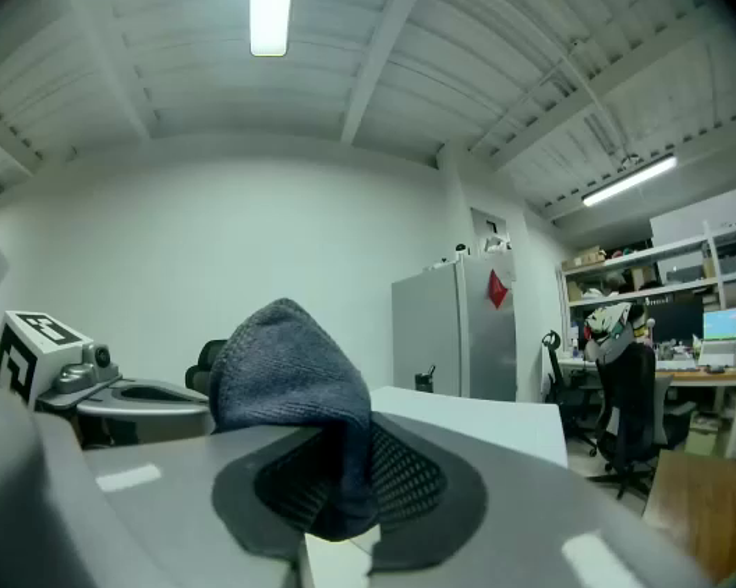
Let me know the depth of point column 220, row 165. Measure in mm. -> The camera is 1199 mm from point column 220, row 165.
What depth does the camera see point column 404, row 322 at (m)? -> Somewhere near 1.211 m.
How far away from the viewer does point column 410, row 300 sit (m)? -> Point column 410, row 300 sits about 1.179 m away.
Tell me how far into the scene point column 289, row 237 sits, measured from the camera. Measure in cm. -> 128.2 cm from the camera.
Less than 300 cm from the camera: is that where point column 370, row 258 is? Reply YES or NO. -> YES.
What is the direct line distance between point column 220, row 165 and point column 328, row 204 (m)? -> They're about 0.854 m apart.
